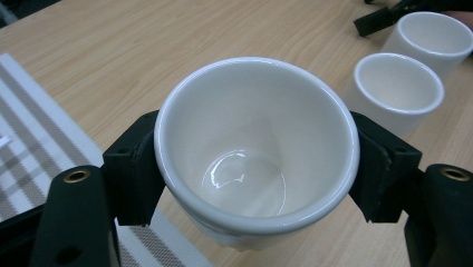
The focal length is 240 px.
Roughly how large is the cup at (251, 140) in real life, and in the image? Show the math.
Actual size: about 6.9 cm
Edge pixels: (200, 68), (312, 224)
Size in the image = sqrt((312 - 200)^2 + (224 - 68)^2) = 192 px
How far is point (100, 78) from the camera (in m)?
0.29
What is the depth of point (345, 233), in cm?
19.3
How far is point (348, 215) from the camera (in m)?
0.20
